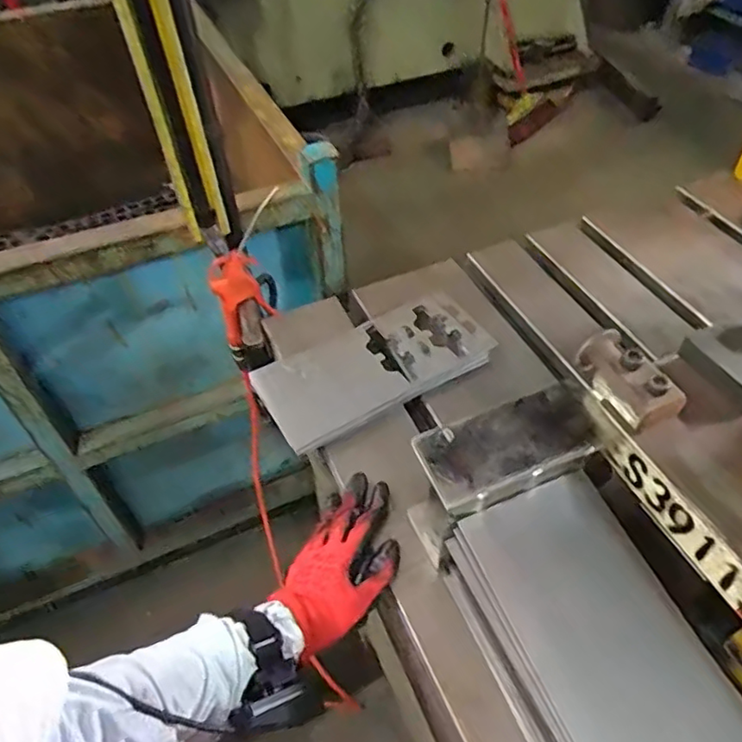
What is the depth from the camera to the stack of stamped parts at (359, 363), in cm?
72.0
